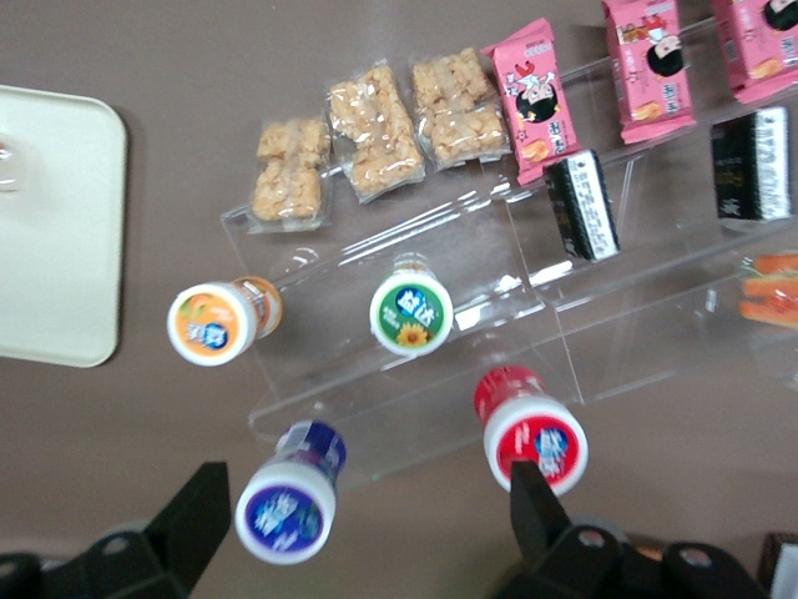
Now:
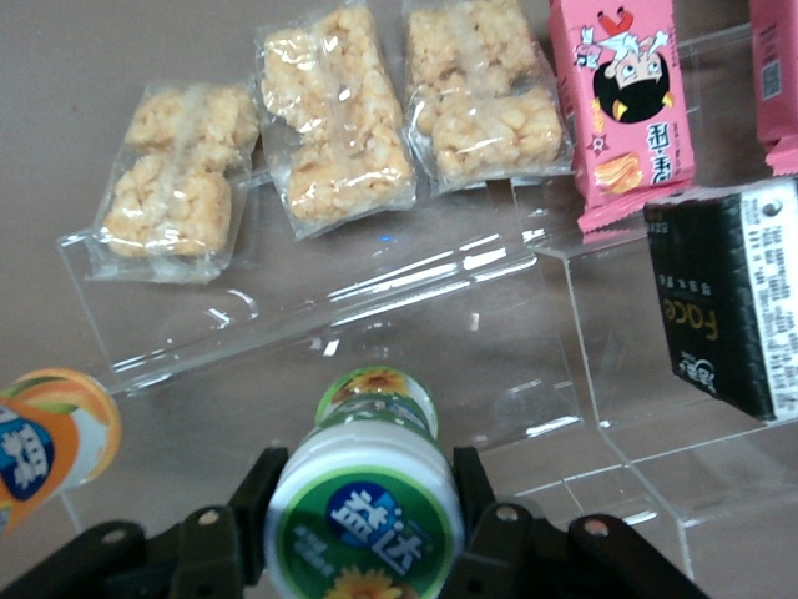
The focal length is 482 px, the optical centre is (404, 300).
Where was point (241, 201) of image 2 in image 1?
[325, 184]
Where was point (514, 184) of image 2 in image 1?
[482, 161]
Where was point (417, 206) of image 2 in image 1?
[426, 179]
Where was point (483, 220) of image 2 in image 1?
[465, 184]
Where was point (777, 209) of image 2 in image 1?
[583, 163]
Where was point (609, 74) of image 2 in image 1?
[524, 97]
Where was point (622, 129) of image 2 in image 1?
[534, 126]
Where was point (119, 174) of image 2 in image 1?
[258, 174]
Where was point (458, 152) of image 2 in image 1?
[446, 146]
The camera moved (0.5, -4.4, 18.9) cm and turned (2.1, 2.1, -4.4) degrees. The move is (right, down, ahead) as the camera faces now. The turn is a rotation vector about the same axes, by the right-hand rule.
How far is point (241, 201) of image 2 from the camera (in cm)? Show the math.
Same point in image 1: (325, 184)
Lens distortion: small
Without the rotation = (325, 184) rotated by (-2.1, -2.1, 4.4) degrees = (316, 195)
Parallax in x = 316 - 241 = 75 px
Pixels from centre = 316 - 404 = -88 px
Depth = (focal length * move right - pixels from centre * move ahead) / parallax = (482 * 0.5 - (-88) * 18.9) / 75 = (241 - (-1663.2)) / 75 = 1904.2 / 75 = 25.4 cm
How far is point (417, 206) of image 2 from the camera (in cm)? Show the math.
Same point in image 1: (426, 179)
Lens distortion: small
Without the rotation = (426, 179) rotated by (-2.1, -2.1, 4.4) degrees = (417, 199)
Parallax in y = 199 - 206 = -7 px, too small to triangulate
Depth: about 28.0 cm
